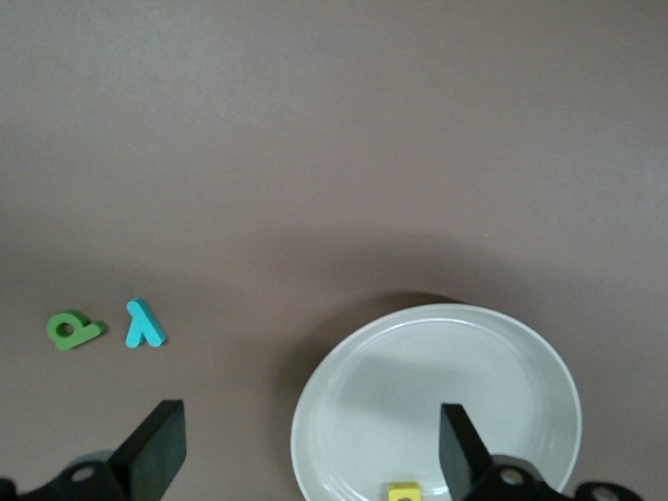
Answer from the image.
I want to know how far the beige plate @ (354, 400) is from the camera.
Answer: Relative to the camera, the beige plate @ (354, 400) sits at a depth of 30.4 cm.
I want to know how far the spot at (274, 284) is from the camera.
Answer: Relative to the camera, the spot at (274, 284) sits at a depth of 29.3 cm.
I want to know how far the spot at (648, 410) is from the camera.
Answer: Relative to the camera, the spot at (648, 410) sits at a depth of 31.7 cm.
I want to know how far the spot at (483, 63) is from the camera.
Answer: Relative to the camera, the spot at (483, 63) sits at a depth of 26.9 cm.
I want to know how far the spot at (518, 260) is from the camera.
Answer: Relative to the camera, the spot at (518, 260) sits at a depth of 29.3 cm.
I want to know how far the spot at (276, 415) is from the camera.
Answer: Relative to the camera, the spot at (276, 415) sits at a depth of 31.1 cm.
